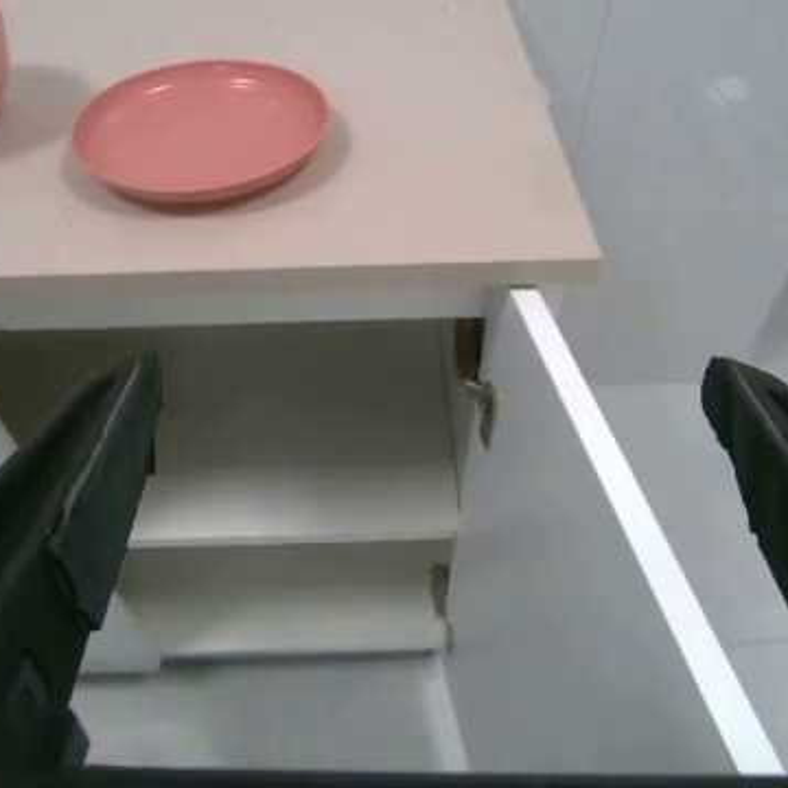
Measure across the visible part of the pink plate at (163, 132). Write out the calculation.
Physical span ≈ 16.8 cm
Edge pixels: (73, 132), (327, 132)
Span in pixels = 327 - 73 = 254 px
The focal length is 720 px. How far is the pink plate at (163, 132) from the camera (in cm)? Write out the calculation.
Distance from the camera = focal length × physical span / span in pixels = 720 × 16.8 / 254 = 47.6 cm
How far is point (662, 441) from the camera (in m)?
1.232
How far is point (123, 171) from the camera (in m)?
0.462
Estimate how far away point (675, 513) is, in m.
1.143
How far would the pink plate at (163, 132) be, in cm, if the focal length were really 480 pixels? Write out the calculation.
Distance from the camera = focal length × physical span / span in pixels = 480 × 16.8 / 254 = 31.7 cm
